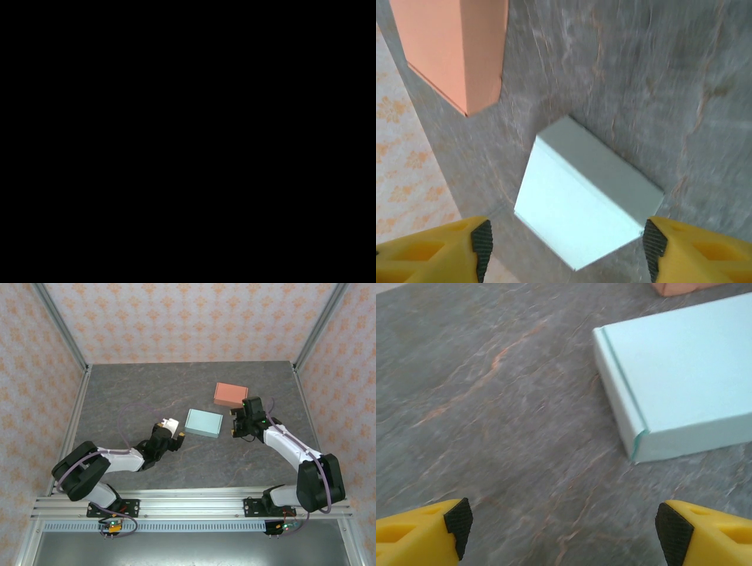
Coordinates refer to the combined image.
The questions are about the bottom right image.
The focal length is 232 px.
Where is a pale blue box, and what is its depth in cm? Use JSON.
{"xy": [681, 383], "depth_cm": 14.3}
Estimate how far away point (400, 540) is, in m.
0.06
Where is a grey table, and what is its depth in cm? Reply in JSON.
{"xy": [494, 401], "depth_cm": 21.4}
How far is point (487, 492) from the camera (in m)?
0.17
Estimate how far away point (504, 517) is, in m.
0.16
